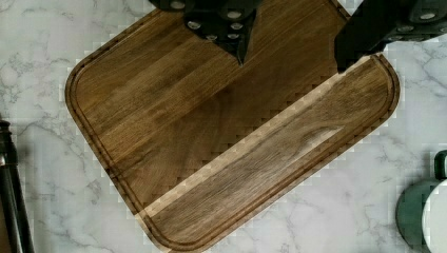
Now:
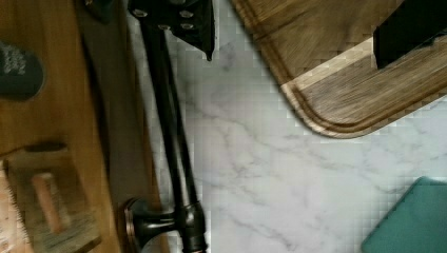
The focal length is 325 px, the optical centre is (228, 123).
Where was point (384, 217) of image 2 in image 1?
out of view
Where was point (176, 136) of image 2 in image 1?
out of view
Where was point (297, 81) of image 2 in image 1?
[148, 209]
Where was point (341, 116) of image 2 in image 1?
[183, 236]
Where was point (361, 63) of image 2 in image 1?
[196, 189]
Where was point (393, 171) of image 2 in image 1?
out of view
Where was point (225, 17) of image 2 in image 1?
[91, 159]
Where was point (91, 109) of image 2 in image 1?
out of view
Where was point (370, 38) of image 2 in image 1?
[201, 168]
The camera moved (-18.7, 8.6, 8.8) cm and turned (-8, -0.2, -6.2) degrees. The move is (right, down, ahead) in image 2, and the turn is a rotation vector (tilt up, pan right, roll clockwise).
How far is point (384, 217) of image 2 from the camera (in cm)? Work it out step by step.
Match in image 1: out of view, so can't triangulate
Depth ~ 35.5 cm
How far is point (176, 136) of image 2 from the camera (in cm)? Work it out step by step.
Match in image 1: out of view, so can't triangulate
Depth ~ 29.2 cm
